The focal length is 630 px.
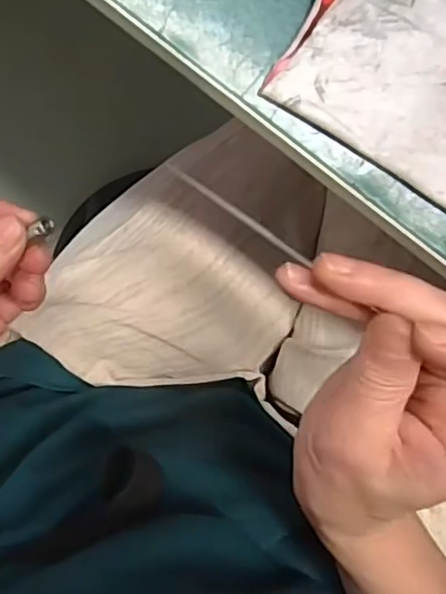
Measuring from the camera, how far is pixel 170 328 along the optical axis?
37.8 centimetres

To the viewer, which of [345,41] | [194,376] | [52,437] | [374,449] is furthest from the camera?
[194,376]

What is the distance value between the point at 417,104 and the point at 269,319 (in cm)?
21.5

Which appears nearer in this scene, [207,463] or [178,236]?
[207,463]

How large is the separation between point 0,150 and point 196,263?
2.050ft

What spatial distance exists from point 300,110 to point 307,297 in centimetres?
6.3

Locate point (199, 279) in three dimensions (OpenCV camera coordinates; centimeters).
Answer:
(-1.6, -1.2, 38.4)

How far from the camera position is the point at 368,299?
0.212m

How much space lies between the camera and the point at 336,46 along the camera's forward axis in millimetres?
198

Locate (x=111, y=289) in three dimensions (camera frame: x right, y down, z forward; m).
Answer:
(-0.070, -0.005, 0.385)

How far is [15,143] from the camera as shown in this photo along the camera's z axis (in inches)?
34.32

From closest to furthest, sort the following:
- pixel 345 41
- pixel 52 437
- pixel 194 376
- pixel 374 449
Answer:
pixel 345 41
pixel 374 449
pixel 52 437
pixel 194 376

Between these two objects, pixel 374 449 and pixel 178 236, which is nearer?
pixel 374 449

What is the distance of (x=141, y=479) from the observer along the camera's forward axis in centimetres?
28.2

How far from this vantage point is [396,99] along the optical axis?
203mm

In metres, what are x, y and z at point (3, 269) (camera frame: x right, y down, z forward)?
(-0.082, -0.011, 0.226)

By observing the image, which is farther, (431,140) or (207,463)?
(207,463)

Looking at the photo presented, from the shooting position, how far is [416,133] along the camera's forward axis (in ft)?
0.675

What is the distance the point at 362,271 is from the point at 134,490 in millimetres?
140

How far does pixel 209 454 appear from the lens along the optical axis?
0.336 metres

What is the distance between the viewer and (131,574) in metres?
0.235

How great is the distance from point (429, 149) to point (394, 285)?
44 mm

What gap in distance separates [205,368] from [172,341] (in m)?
0.027
